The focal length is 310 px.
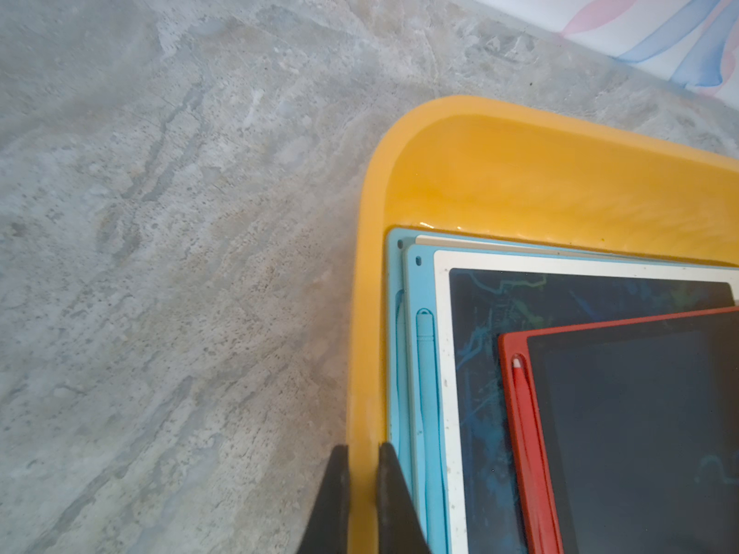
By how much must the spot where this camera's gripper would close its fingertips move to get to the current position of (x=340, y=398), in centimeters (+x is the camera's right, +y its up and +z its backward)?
(-1.3, -0.5, -5.8)

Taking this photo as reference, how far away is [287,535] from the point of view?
135mm

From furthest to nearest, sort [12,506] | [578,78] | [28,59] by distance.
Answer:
[578,78] → [28,59] → [12,506]

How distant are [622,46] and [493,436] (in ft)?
1.13

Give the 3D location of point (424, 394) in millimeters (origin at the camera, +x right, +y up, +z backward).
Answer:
(24, -48, -137)

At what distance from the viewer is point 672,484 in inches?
6.16

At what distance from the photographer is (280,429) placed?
0.14m

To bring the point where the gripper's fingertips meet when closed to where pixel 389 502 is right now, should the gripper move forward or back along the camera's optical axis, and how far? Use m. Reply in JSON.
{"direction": "back", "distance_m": 0.025}

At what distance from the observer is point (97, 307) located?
0.13 meters

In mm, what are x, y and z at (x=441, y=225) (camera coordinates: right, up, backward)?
(41, 27, -176)

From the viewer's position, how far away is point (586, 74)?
0.27m

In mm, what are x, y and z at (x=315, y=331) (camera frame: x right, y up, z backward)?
(-28, -26, -157)

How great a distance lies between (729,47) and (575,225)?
29.2cm

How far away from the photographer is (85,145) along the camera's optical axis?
0.479 ft

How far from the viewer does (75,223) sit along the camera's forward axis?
0.453 ft

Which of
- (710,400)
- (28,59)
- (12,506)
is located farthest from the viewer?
(710,400)

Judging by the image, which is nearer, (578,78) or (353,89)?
(353,89)

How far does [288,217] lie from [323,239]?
0.02 m

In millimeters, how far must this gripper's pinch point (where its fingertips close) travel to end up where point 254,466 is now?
72

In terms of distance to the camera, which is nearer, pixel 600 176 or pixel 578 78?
pixel 600 176

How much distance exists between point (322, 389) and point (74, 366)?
105 millimetres

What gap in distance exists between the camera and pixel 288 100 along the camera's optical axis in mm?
181

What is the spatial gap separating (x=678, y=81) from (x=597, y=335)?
30.8 centimetres

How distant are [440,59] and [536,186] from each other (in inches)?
4.88

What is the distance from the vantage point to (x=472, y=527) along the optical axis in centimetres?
13.1

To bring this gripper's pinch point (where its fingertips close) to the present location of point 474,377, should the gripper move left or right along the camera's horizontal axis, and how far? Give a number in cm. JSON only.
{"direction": "right", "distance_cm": 4.9}

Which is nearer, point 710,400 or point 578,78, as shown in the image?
point 710,400
